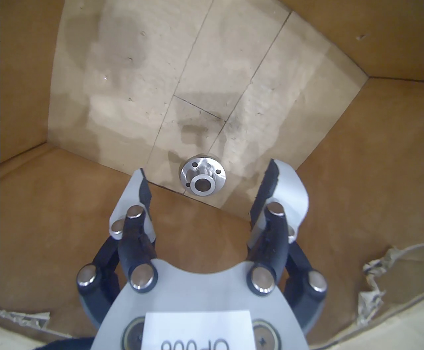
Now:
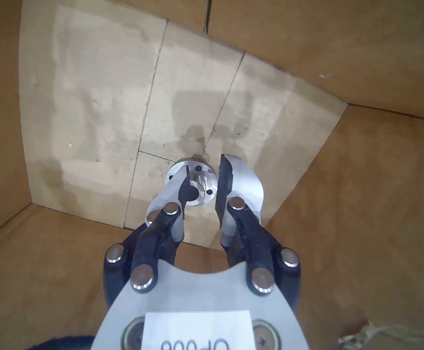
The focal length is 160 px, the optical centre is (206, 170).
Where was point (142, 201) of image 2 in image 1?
[165, 151]
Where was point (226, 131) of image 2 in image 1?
[262, 85]
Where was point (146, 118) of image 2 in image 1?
[189, 60]
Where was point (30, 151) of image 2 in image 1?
[59, 81]
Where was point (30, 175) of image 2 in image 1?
[52, 108]
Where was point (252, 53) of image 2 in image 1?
[298, 13]
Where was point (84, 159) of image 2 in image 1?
[117, 97]
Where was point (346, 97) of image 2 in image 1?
[370, 70]
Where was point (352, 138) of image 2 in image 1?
[373, 104]
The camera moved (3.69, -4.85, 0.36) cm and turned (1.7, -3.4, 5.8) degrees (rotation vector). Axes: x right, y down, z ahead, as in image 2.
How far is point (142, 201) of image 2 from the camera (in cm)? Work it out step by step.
Same point in image 1: (165, 151)
Lens distortion: small
With the camera's turn undone = (165, 151) rotated by (-1.7, 3.4, -5.8) degrees = (174, 160)
Shift in y = 160 − 201 = -41 px
Pixels from centre = 160 − 170 = -10 px
Depth = (focal length × move down − pixels from centre × move ahead) ÷ shift = (160 × (-4.85) − (-10) × 0.36) ÷ (-41) = (-776 − (-3.6)) ÷ (-41) = -772.4 ÷ (-41) = 18.8 cm
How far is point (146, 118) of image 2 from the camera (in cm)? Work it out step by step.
Same point in image 1: (189, 60)
Lens distortion: small
With the camera's turn undone = (189, 60) rotated by (-1.7, 3.4, -5.8) degrees = (188, 69)
Shift in y = 69 − 118 = -49 px
Pixels from centre = 69 − 170 = -101 px
Depth = (focal length × move down − pixels from centre × move ahead) ÷ shift = (160 × (-4.85) − (-101) × 0.36) ÷ (-49) = (-776 − (-36.36)) ÷ (-49) = -739.64 ÷ (-49) = 15.1 cm
